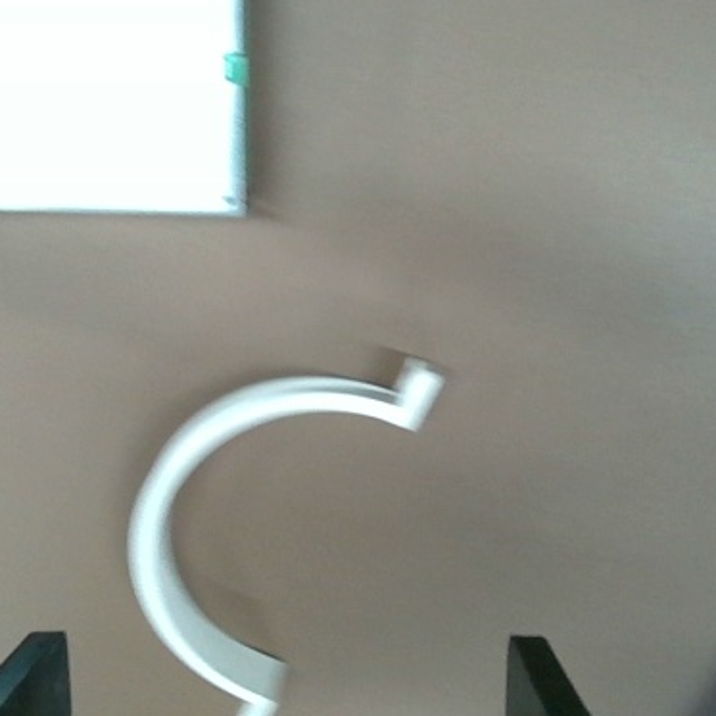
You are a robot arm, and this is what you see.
Align with the white curved bracket @ (233, 665): left or right?
Left.
Forward gap along the approach axis between gripper tips and the white curved bracket @ (233, 665)?
188 mm.
